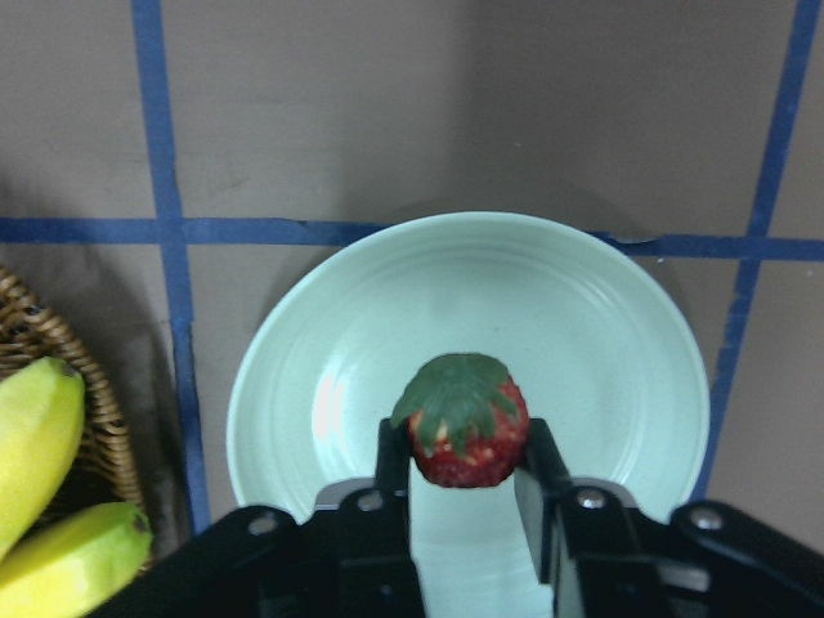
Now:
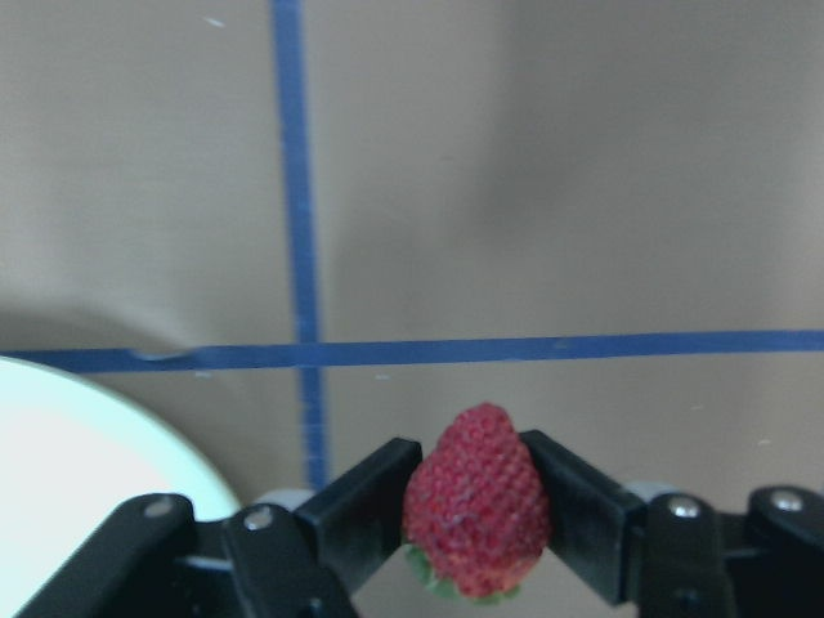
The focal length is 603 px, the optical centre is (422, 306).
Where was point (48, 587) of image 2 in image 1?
on the gripper
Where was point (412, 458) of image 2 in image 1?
on the gripper
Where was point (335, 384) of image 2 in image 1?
[769, 277]
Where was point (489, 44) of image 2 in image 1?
out of view
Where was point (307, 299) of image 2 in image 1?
[768, 195]
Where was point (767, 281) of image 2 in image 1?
out of view
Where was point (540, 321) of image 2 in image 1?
out of view
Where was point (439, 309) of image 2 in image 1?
out of view
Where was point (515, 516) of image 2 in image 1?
moved
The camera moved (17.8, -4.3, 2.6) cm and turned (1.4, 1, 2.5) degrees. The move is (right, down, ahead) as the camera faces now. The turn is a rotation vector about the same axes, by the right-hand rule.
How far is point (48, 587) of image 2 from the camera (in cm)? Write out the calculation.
In image 1: it moves with the camera, so can't triangulate
Estimated depth: about 8.7 cm
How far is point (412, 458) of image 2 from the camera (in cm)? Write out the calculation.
In image 1: it moves with the camera, so can't triangulate
Estimated depth: about 13.6 cm
